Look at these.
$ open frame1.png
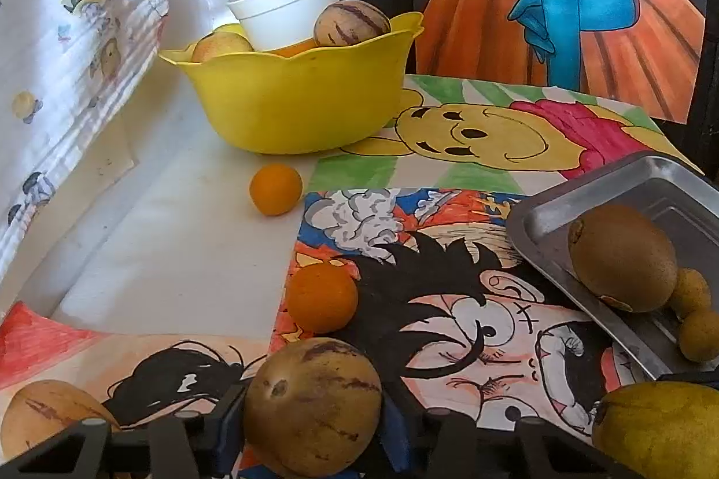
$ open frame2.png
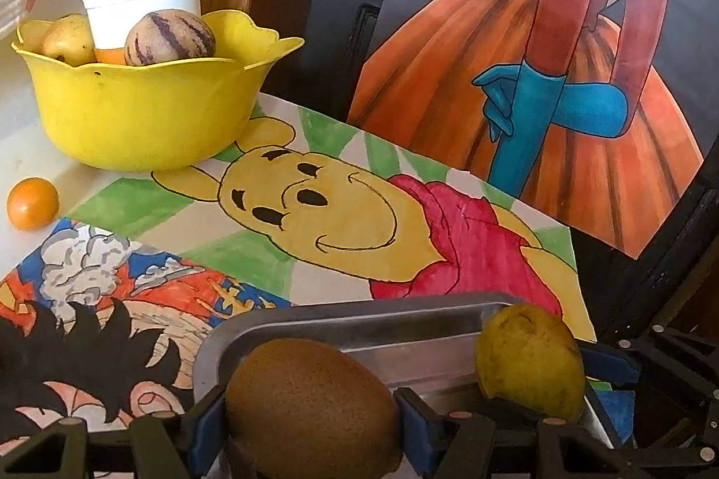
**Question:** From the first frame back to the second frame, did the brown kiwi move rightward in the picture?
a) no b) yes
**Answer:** a

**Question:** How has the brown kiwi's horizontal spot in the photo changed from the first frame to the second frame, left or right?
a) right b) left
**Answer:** b

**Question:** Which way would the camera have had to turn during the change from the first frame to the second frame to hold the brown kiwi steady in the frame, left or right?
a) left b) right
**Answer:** a

